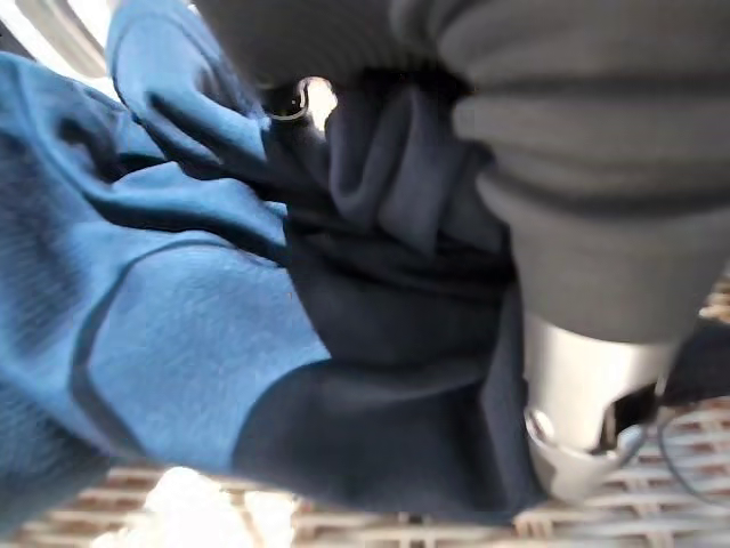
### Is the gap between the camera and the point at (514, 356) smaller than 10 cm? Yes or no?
yes

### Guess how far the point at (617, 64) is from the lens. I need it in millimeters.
The depth is 37 mm.

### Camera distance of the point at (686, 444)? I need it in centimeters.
I'd say 15 cm.

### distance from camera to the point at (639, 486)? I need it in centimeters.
Looks like 14 cm.

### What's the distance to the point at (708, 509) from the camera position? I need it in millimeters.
The depth is 134 mm.

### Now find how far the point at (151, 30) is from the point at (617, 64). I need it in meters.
0.14 m

